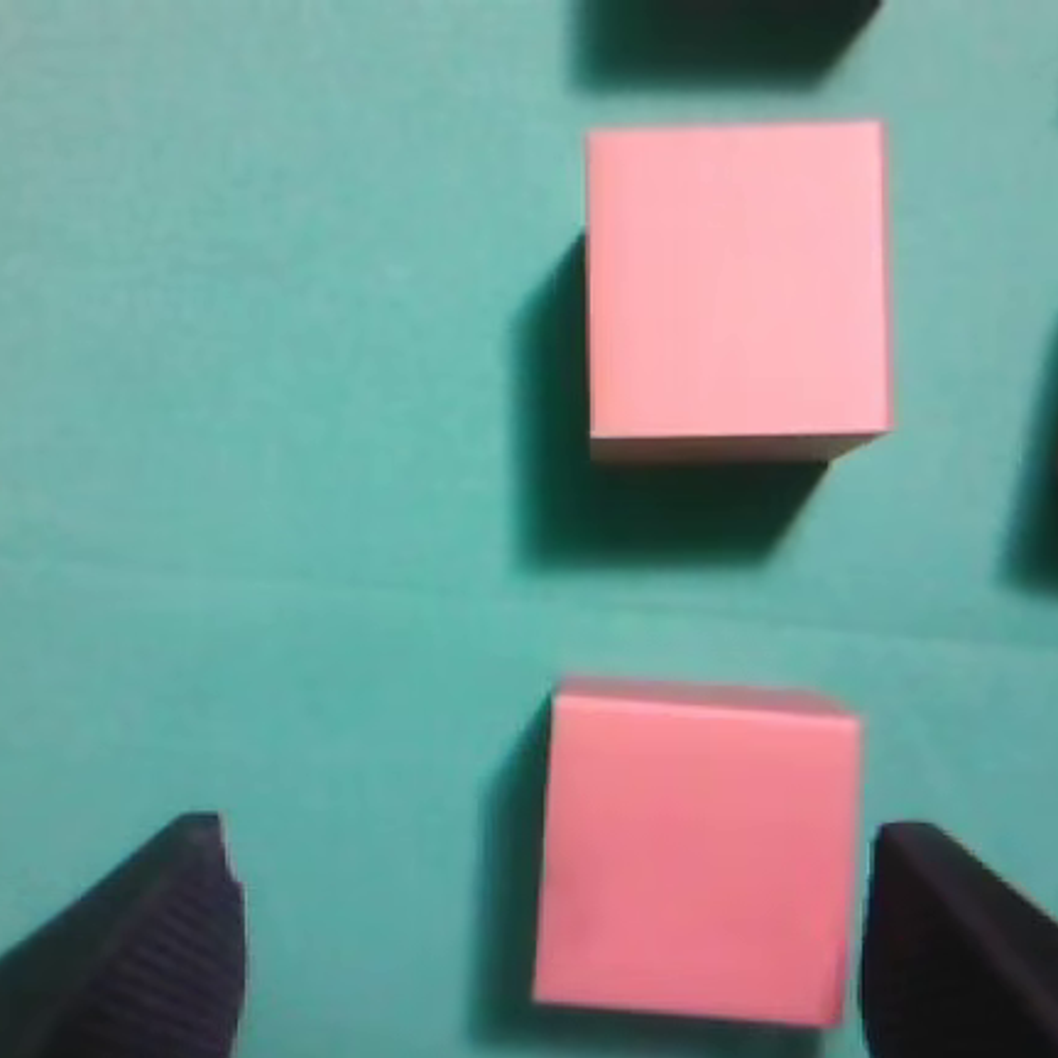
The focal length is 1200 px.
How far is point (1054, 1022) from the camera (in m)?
0.082
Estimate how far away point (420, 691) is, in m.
0.151
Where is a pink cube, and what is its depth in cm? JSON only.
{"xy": [701, 802], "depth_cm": 11.8}
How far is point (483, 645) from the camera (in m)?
0.151
